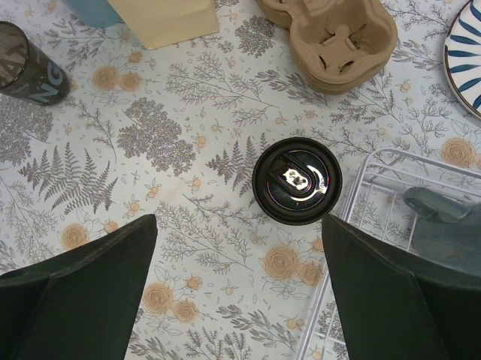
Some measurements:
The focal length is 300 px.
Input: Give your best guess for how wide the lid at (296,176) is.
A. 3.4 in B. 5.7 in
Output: A. 3.4 in
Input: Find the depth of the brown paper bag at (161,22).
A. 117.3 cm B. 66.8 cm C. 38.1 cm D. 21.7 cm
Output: C. 38.1 cm
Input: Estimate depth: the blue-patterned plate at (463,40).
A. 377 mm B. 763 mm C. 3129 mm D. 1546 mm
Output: A. 377 mm
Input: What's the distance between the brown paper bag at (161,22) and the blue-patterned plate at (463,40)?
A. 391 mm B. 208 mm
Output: A. 391 mm
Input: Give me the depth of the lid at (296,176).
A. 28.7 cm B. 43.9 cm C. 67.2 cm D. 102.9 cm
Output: A. 28.7 cm
